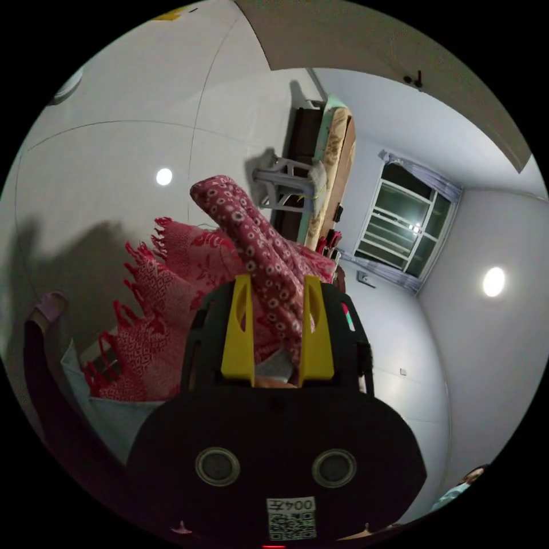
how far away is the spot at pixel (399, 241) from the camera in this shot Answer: around 3.63 meters
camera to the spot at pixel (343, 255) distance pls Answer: around 4.33 meters
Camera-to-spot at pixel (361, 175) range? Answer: around 3.11 meters
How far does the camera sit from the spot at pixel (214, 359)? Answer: around 0.07 meters
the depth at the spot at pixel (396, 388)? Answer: around 1.55 meters
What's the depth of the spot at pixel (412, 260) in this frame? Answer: around 3.63 meters
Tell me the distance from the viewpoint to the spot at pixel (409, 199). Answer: around 3.01 meters
